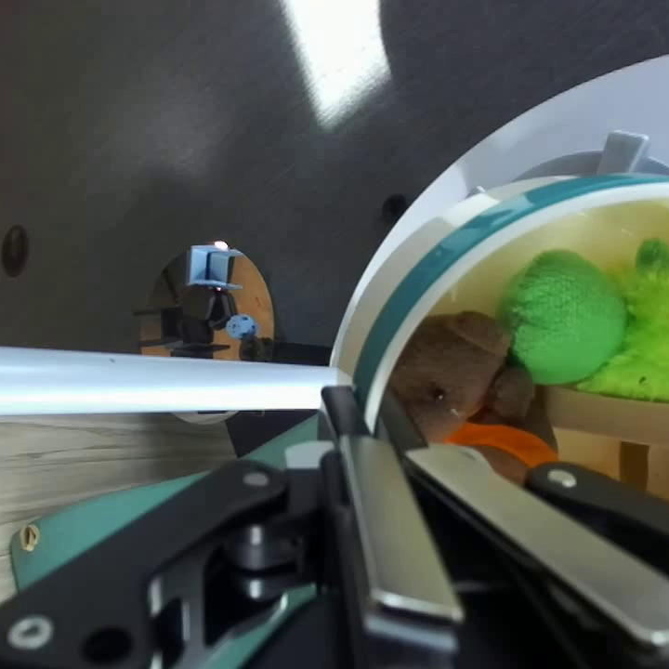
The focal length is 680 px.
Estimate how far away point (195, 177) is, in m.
2.284
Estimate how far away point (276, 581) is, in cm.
12.4
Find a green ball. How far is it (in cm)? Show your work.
Pixel: (563, 312)
Opposite edges: (520, 272), (603, 363)
Span in the image = √((603 − 520)² + (363 − 272)²) = 123 px
Real span ≈ 3.1 cm
Distance = focal length × real span / span in the image = 680 × 3.1 / 123 = 17.1 cm
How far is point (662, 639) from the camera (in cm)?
7.4
